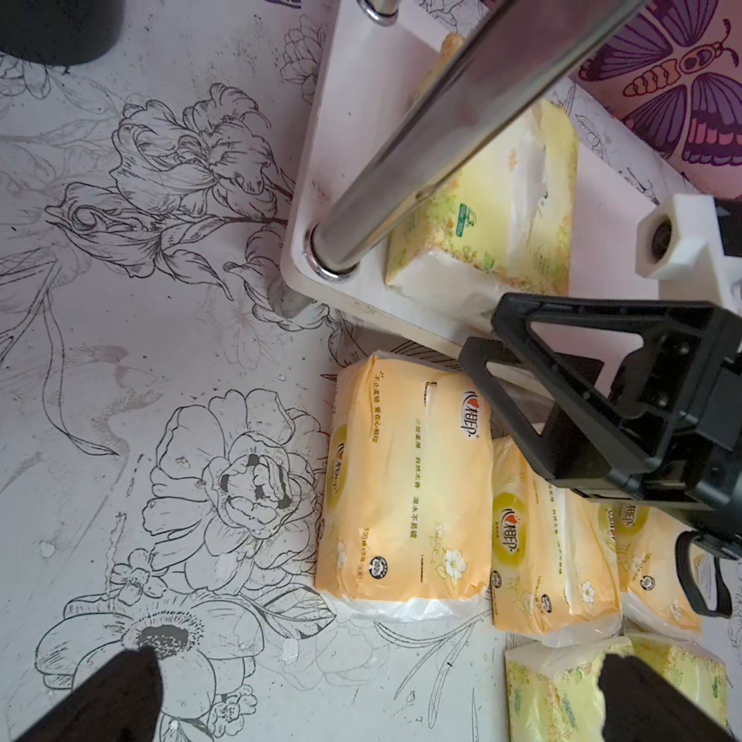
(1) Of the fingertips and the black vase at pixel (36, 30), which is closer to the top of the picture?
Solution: the black vase at pixel (36, 30)
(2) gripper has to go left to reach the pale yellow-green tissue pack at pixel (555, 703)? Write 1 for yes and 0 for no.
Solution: 0
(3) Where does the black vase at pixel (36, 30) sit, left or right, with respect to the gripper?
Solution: left
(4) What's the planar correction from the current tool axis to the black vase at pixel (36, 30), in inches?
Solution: left by 6.4 in, up by 5.5 in
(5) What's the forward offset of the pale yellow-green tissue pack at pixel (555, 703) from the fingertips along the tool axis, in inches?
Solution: 5.0 in
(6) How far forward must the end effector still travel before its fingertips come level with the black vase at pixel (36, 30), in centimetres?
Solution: 21.1 cm
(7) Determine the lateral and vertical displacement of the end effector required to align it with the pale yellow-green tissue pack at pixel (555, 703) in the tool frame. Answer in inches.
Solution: right by 4.3 in, down by 8.0 in
